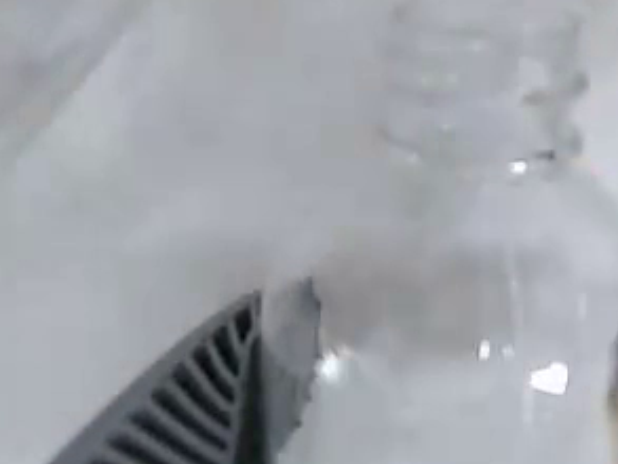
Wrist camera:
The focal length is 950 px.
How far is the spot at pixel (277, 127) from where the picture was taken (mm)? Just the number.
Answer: 118
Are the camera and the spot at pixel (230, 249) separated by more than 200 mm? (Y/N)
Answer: N
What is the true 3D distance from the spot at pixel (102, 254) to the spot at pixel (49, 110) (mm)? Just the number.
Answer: 22
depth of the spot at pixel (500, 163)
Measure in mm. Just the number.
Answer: 112
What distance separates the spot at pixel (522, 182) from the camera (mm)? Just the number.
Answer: 114
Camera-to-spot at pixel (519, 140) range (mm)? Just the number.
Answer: 112
